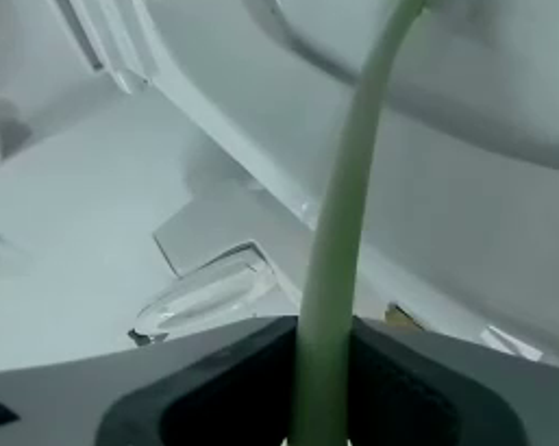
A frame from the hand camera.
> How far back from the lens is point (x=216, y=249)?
around 100.6 centimeters
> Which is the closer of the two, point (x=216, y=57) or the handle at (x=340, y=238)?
the handle at (x=340, y=238)
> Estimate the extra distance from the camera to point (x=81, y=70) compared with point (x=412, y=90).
around 9.6 centimeters
